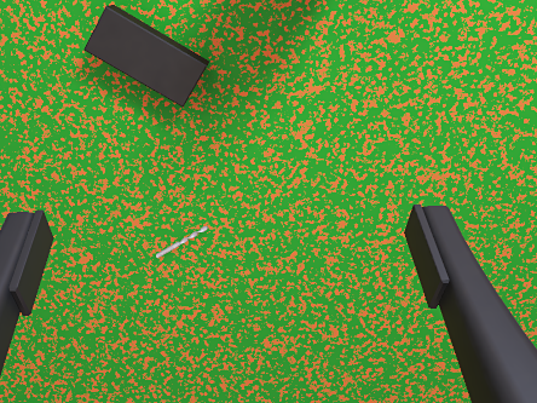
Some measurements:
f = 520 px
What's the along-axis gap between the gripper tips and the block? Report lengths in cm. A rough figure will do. Approximately 24 centimetres.
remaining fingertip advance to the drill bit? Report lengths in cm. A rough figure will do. Approximately 19 centimetres.
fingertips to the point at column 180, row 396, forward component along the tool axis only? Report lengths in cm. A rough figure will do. Approximately 13 centimetres.
